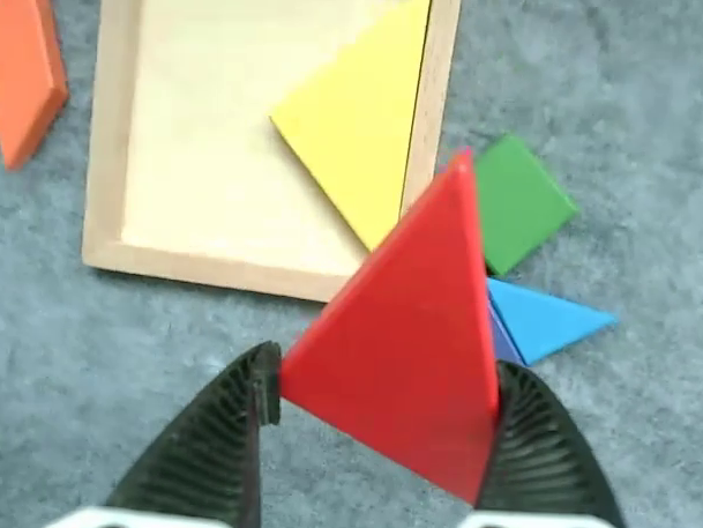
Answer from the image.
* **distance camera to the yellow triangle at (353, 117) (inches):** 6.9
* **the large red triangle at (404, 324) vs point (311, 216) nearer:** large red triangle at (404, 324)
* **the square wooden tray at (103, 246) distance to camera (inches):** 7.5
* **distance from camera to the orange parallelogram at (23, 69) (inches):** 7.4
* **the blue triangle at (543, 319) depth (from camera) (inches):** 6.8
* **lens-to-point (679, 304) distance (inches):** 6.9
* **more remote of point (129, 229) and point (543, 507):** point (129, 229)
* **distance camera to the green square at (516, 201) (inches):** 6.8
